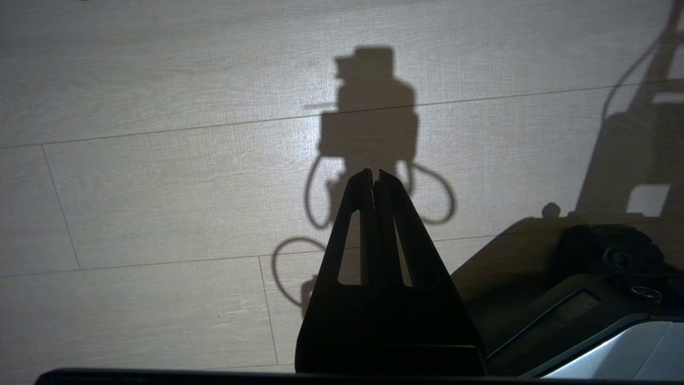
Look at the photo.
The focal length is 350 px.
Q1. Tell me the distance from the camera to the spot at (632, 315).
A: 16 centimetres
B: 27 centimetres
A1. B

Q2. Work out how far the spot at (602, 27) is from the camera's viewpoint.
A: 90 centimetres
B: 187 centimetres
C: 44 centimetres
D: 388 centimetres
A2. C

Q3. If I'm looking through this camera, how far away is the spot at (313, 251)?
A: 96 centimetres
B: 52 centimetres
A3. B

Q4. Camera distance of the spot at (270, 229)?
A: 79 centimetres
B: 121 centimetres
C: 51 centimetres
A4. C

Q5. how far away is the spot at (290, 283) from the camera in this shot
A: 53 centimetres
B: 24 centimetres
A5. A

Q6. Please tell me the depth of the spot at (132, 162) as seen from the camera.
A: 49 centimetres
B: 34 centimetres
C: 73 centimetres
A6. A

